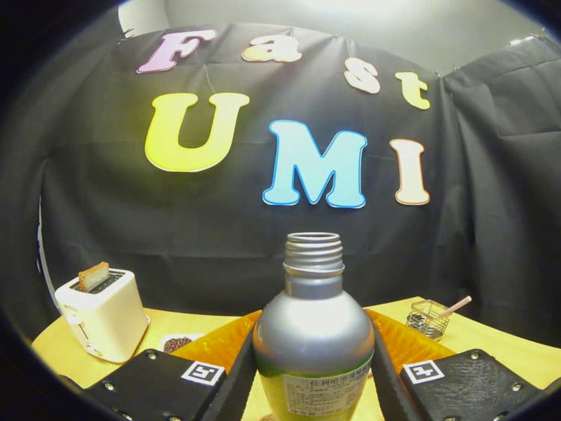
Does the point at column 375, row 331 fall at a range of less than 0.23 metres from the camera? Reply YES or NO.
YES
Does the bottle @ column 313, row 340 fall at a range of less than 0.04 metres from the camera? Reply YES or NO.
NO
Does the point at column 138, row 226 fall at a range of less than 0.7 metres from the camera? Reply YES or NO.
YES
